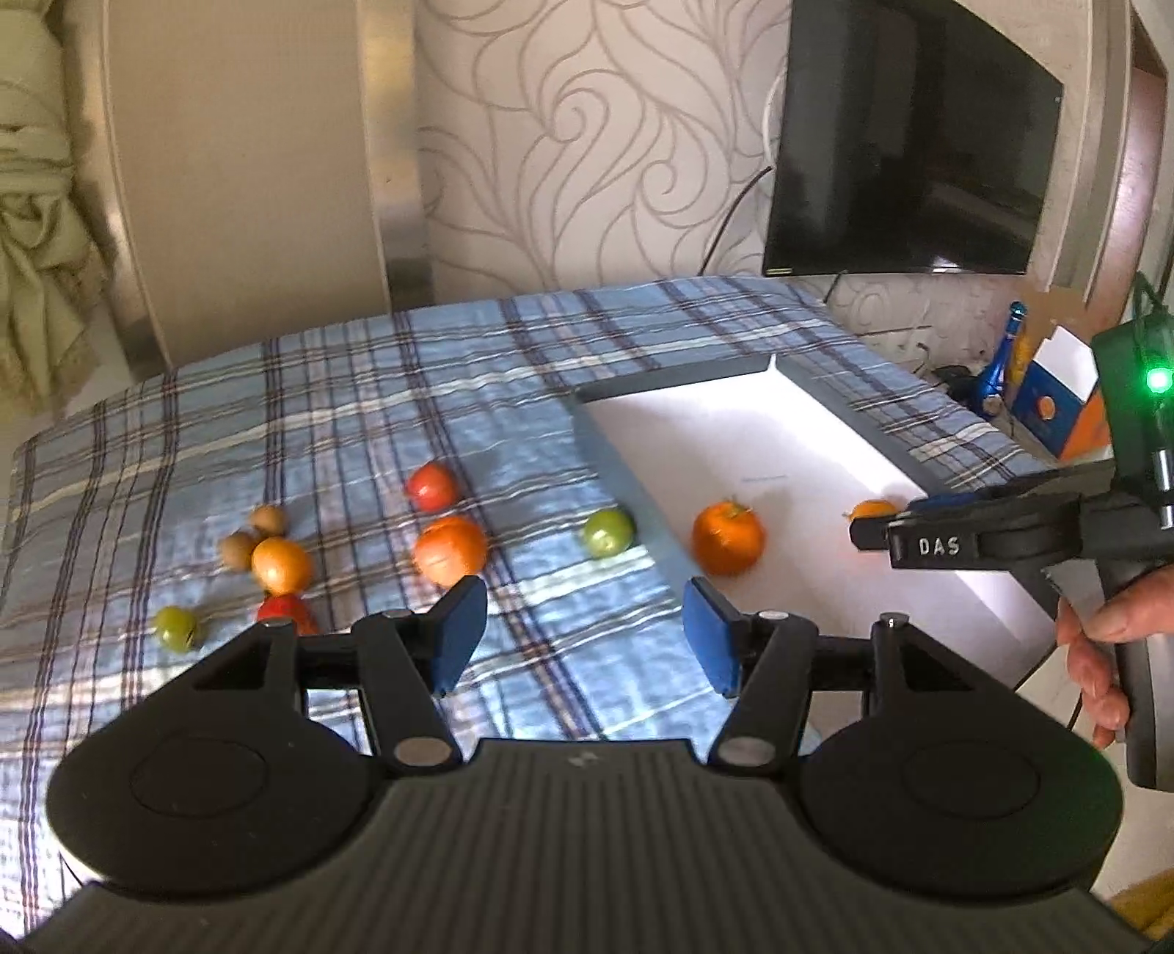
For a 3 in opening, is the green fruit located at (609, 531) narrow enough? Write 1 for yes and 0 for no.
1
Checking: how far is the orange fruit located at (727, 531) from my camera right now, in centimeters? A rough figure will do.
28 cm
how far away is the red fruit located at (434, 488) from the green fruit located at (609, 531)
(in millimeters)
107 mm
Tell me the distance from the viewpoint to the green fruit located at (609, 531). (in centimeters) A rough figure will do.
29 cm
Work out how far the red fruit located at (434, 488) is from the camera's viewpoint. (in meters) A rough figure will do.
0.32 m
